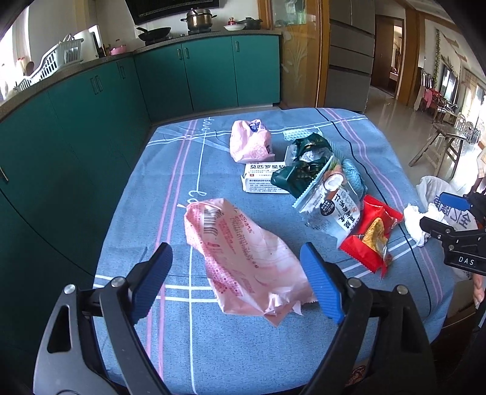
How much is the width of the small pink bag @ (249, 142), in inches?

2.5 inches

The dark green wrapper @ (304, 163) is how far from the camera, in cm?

19.2 centimeters

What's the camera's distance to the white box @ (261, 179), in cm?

24.2 centimeters

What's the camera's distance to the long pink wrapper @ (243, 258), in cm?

13.8 centimeters

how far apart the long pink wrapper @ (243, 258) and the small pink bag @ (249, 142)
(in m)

0.173 meters

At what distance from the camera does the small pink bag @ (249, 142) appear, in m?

0.259 meters

